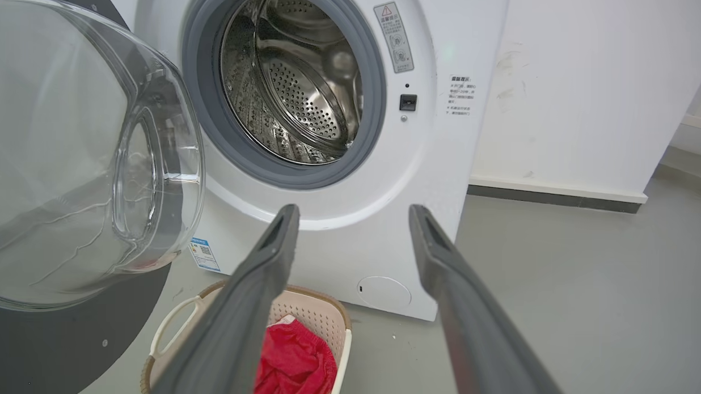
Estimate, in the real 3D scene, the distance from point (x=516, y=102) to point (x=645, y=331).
25.9 inches.
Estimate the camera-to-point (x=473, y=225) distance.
36.3 inches.
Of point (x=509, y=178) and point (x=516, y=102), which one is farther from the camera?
Point (x=509, y=178).
